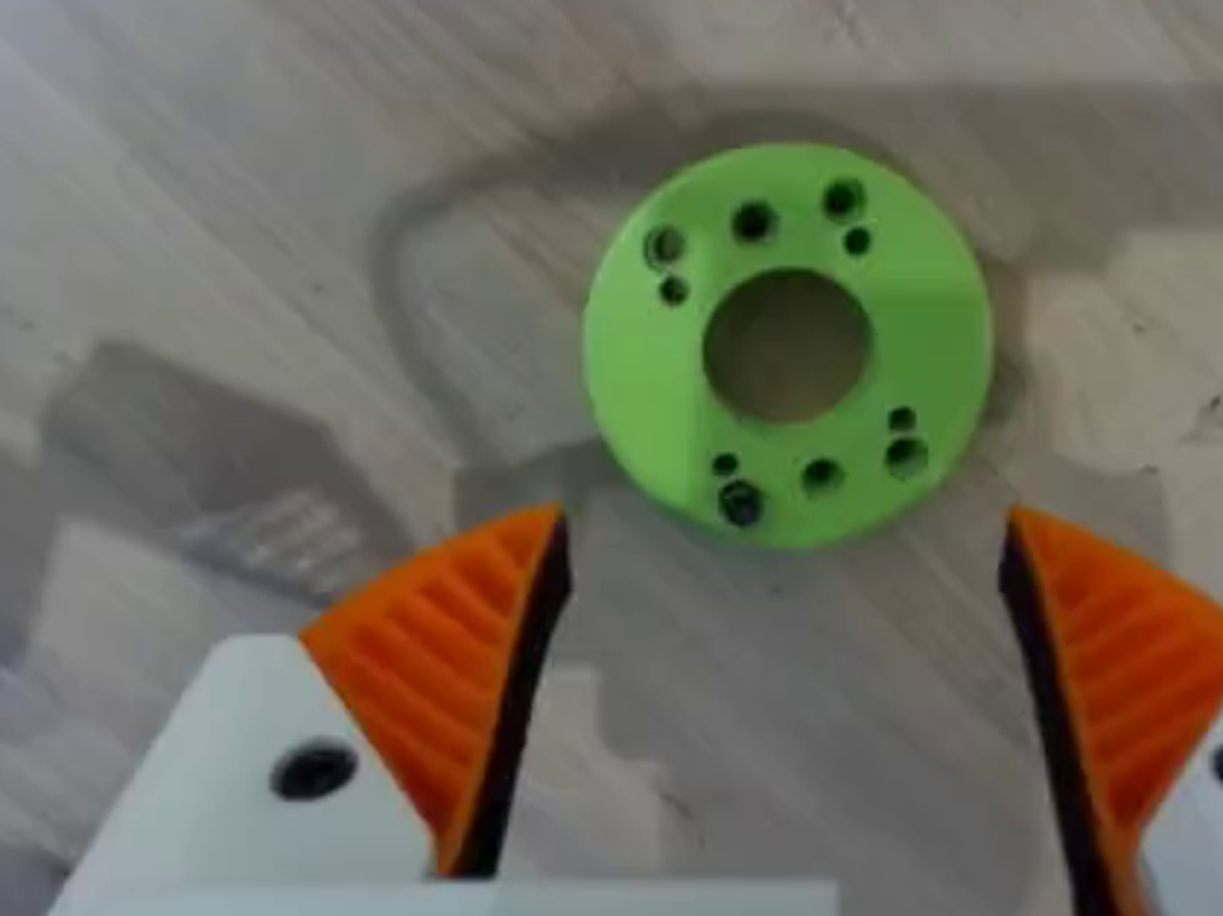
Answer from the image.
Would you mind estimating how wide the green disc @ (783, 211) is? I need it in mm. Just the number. 88
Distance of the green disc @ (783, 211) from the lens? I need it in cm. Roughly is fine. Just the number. 22
